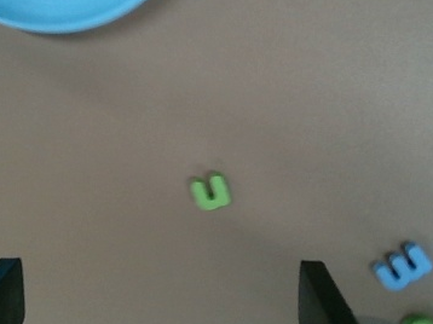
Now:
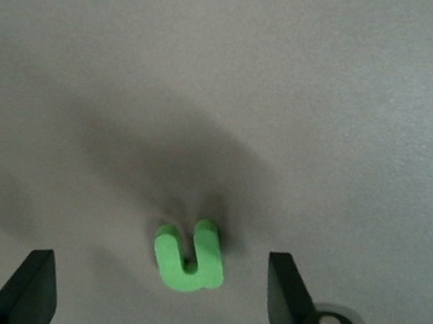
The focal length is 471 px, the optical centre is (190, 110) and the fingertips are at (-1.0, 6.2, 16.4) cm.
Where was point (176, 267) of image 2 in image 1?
[204, 198]
